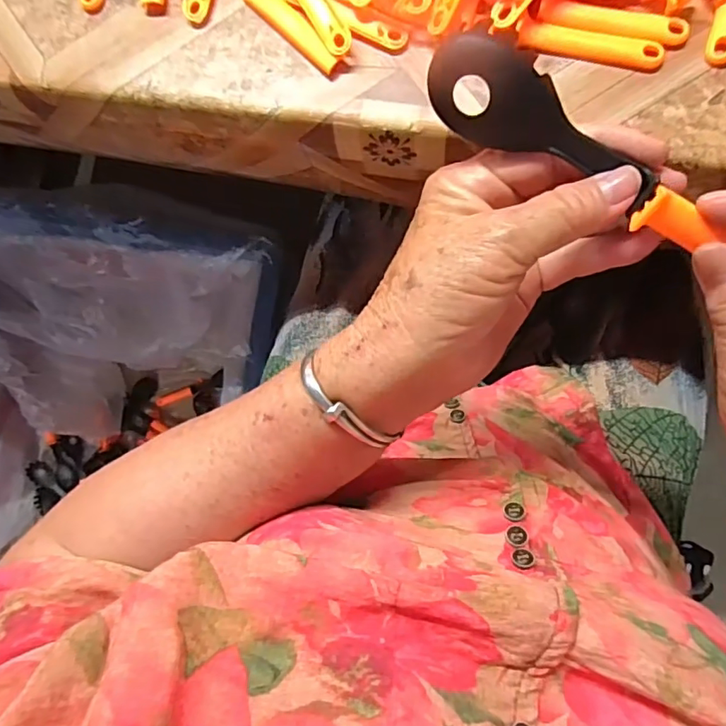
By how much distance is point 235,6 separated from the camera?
31.7cm

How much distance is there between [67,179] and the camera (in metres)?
1.12

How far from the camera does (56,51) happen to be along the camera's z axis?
332 millimetres

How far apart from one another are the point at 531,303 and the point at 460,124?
0.09 metres

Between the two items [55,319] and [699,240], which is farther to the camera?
[55,319]

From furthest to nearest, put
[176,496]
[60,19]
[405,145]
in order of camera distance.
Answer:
[60,19]
[405,145]
[176,496]

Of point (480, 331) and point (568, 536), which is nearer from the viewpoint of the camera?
point (480, 331)

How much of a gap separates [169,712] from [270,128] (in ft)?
0.94

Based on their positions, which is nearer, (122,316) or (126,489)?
(126,489)

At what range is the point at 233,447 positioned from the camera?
235mm

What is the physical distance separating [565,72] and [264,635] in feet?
0.99

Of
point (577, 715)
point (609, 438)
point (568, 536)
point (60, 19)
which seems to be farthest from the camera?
point (609, 438)

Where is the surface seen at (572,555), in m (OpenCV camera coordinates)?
(0.108, 0.099, 0.262)

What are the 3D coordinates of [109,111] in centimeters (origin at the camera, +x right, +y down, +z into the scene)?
(-15.0, -14.9, 33.2)

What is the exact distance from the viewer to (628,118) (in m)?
0.27

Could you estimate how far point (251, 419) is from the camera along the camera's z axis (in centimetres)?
23.7

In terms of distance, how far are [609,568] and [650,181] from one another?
0.606ft

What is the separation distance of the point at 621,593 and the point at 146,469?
232 millimetres

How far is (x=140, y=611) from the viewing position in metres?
0.18

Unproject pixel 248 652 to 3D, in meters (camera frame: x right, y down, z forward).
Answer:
(-0.041, 0.103, 0.185)

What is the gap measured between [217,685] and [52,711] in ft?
0.15

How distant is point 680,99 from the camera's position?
27.1 centimetres

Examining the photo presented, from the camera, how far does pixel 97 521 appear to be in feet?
0.82
